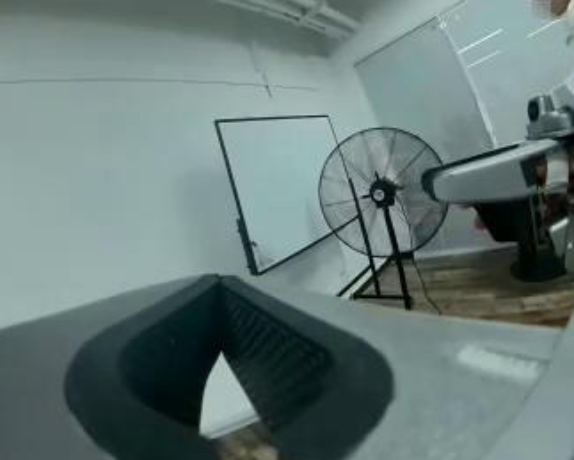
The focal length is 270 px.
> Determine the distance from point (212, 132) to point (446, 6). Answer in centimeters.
260.6
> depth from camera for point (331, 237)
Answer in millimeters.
2452
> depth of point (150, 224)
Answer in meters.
1.344
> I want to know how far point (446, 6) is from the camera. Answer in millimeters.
1953
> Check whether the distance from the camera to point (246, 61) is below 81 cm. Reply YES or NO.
NO
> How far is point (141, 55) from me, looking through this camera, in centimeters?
127.8
